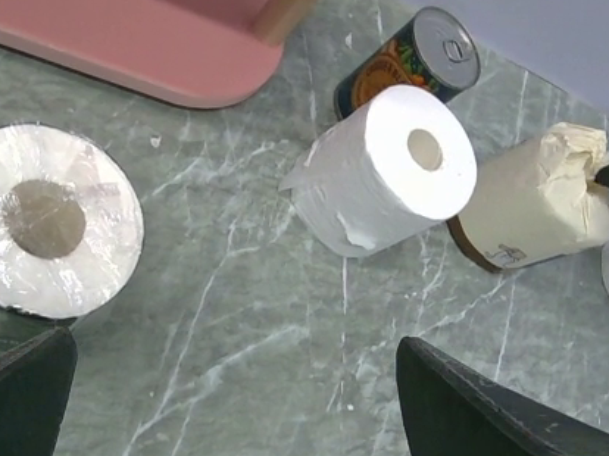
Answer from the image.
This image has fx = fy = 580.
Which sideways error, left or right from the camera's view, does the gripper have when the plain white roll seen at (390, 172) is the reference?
Left.
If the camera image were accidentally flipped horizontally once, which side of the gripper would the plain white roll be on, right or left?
Left.
